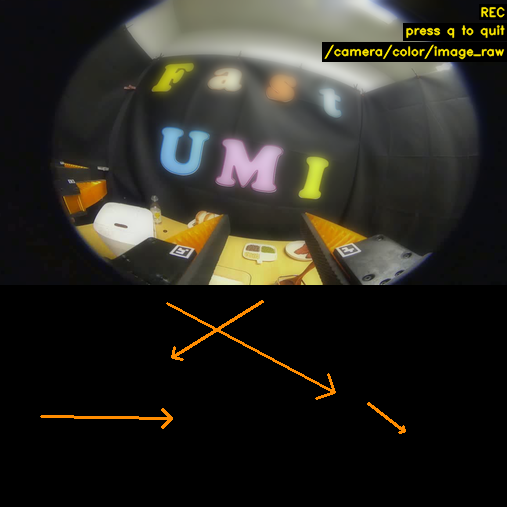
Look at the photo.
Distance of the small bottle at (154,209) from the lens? Roughly 55.2 cm
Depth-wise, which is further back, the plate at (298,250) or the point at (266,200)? The point at (266,200)
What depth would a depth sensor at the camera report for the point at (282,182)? Roughly 80.8 cm
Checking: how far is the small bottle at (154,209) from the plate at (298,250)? Roughly 77.6 cm
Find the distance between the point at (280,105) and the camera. Roughly 90.0 cm
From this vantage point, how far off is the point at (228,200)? Roughly 77.9 cm
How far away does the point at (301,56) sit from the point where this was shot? Roughly 110.3 cm
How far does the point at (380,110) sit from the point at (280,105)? Roughly 84.0 cm
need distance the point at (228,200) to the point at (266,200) Roughly 22.5 cm
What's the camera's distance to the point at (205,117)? Roughly 86.0 cm
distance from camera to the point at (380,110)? Roughly 79.0 cm
